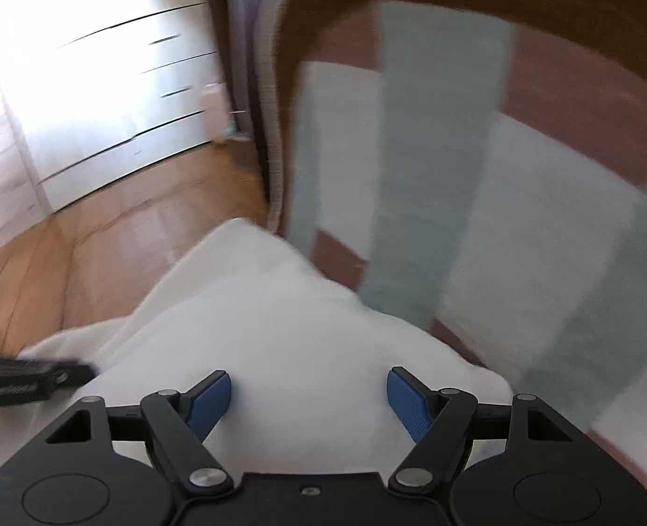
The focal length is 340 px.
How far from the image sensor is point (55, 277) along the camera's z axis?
51.4cm

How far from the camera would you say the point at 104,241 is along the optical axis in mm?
595

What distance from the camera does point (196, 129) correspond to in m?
1.160

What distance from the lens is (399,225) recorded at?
197mm

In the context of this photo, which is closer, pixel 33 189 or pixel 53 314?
pixel 53 314

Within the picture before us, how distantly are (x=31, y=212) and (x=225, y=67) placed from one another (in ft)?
2.743

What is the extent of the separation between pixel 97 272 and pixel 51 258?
0.250 meters

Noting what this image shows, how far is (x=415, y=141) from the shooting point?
158 mm

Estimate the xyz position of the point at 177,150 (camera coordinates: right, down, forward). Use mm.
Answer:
(-522, -420, 1148)

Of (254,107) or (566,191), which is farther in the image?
(254,107)

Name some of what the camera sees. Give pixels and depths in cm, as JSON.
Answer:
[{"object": "rug", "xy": [501, 183], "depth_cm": 13.2}]

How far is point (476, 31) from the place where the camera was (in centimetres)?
10.2

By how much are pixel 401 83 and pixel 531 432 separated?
14.7 centimetres

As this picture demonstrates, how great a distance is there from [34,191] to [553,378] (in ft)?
4.459

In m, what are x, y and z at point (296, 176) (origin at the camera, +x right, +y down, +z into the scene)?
(-0.020, -0.066, 0.262)

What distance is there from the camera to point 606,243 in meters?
0.103

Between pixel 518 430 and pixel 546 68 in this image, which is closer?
pixel 518 430

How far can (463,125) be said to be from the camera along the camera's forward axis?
13.2cm
